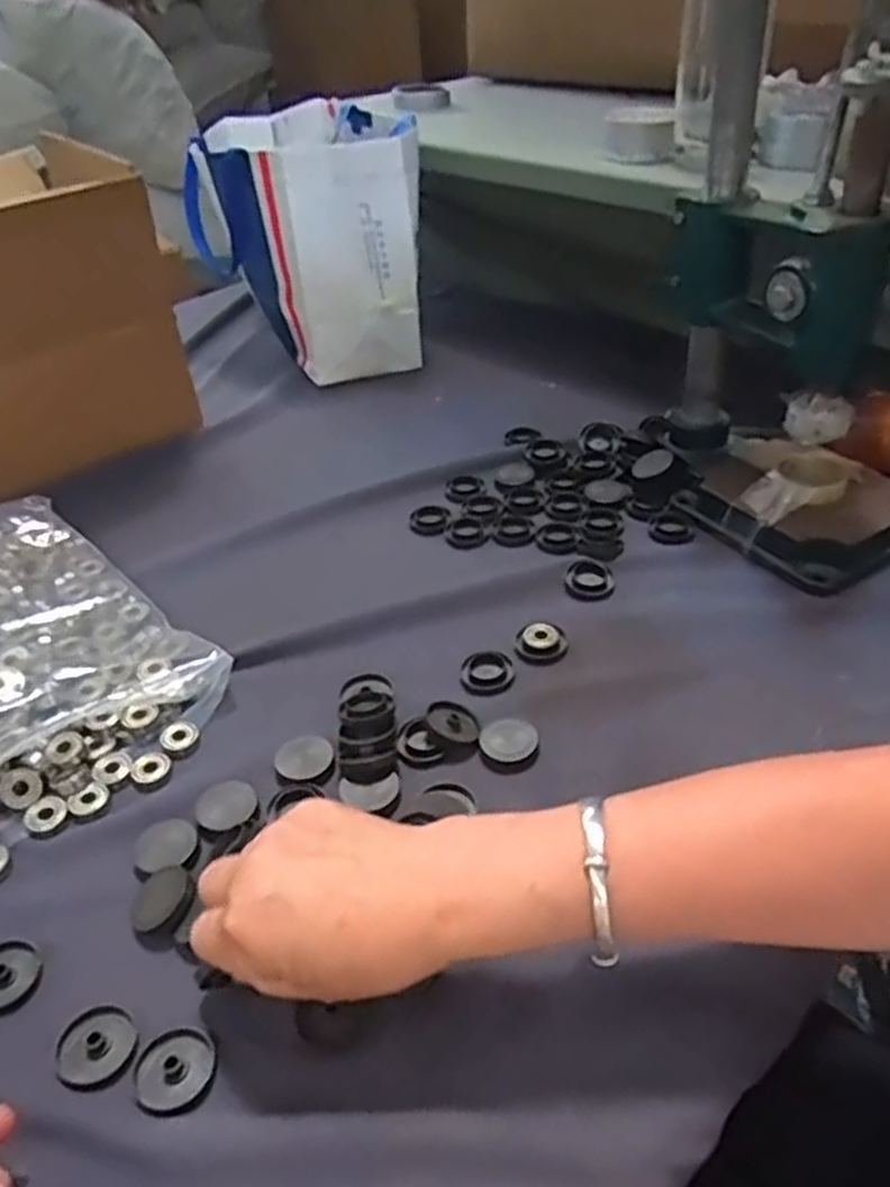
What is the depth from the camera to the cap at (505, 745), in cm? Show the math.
Edge pixels: (478, 745), (539, 745)
Physical span across the view ≈ 3.4 cm
Span in pixels = 539 - 478 = 61 px
Focal length ≈ 880 px
Depth = focal length * physical span / span in pixels = 880 * 3.4 / 61 = 49.0 cm
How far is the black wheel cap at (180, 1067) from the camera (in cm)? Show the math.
Edge pixels: (178, 1029), (177, 1115)
Physical span across the view ≈ 3.5 cm
Span in pixels = sqrt((178 - 177)^2 + (1115 - 1029)^2) = 86 px
Depth = focal length * physical span / span in pixels = 880 * 3.5 / 86 = 35.8 cm
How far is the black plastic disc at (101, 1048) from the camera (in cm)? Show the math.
Edge pixels: (96, 1007), (96, 1090)
Physical span across the view ≈ 3.5 cm
Span in pixels = 1090 - 1007 = 83 px
Depth = focal length * physical span / span in pixels = 880 * 3.5 / 83 = 37.1 cm
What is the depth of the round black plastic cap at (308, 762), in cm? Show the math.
Edge pixels: (273, 759), (335, 759)
Physical span across the view ≈ 3.4 cm
Span in pixels = 335 - 273 = 62 px
Depth = focal length * physical span / span in pixels = 880 * 3.4 / 62 = 48.3 cm
